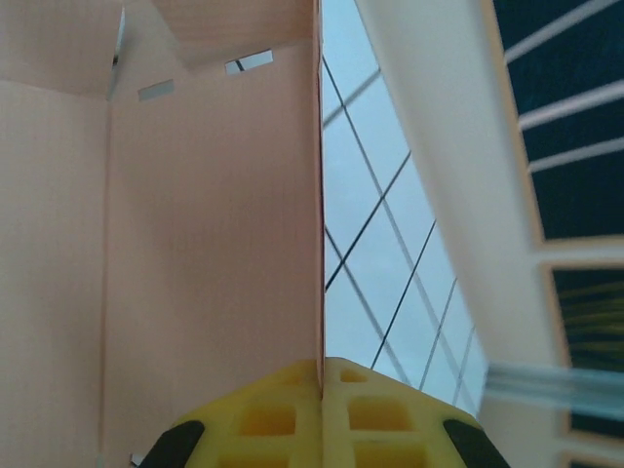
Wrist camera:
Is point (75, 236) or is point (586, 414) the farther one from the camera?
point (586, 414)
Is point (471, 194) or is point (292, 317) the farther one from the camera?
point (471, 194)
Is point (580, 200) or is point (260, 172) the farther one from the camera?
point (580, 200)
